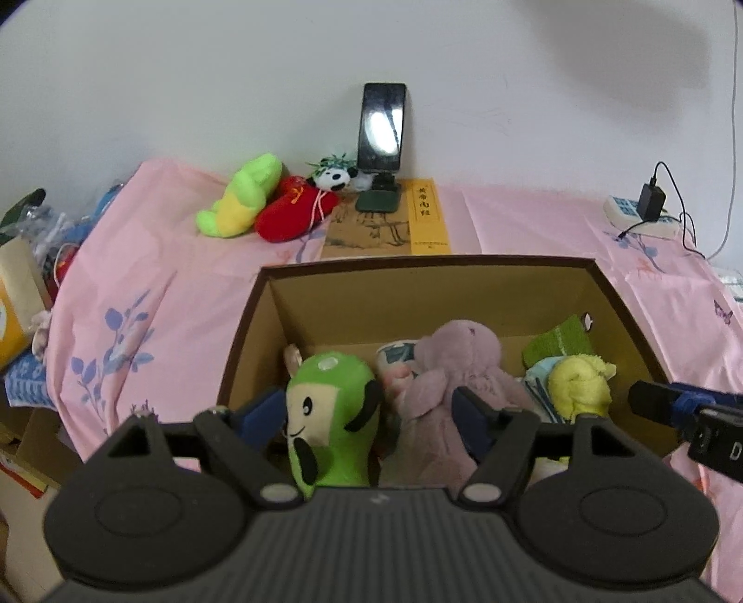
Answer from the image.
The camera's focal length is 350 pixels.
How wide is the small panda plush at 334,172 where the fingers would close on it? 8.1 cm wide.
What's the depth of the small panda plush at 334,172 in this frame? About 52.1 cm from the camera.
